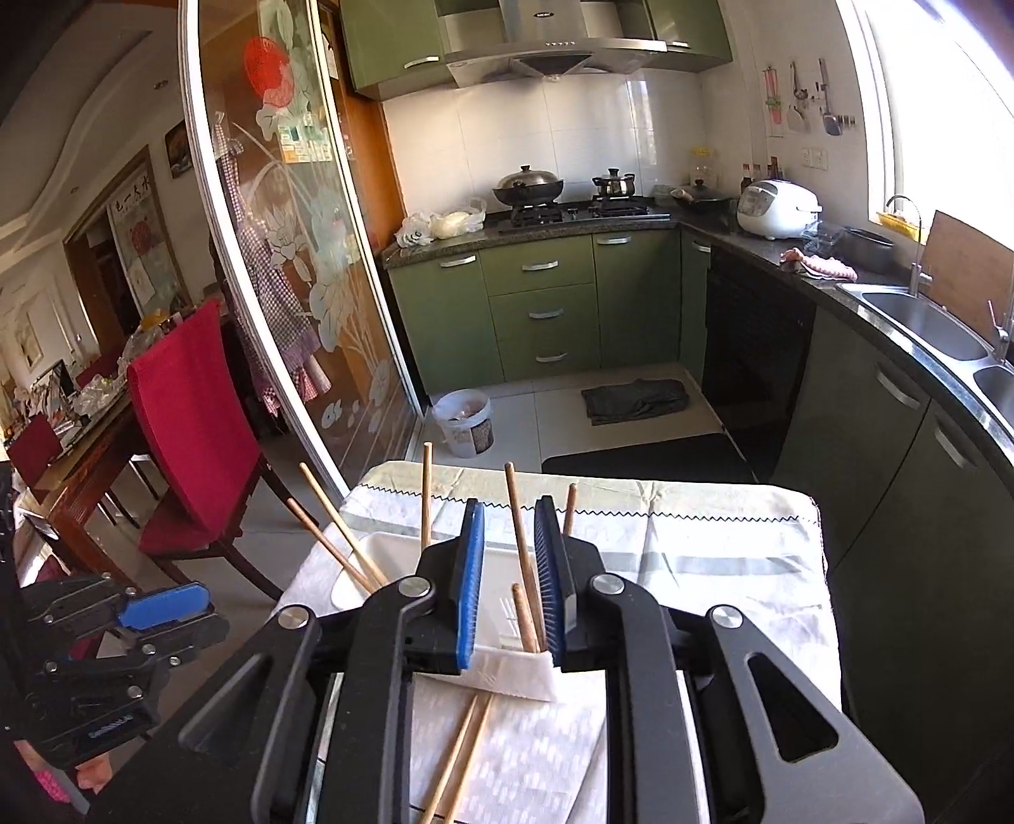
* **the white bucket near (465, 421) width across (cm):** 21.7
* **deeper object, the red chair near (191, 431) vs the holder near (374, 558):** red chair
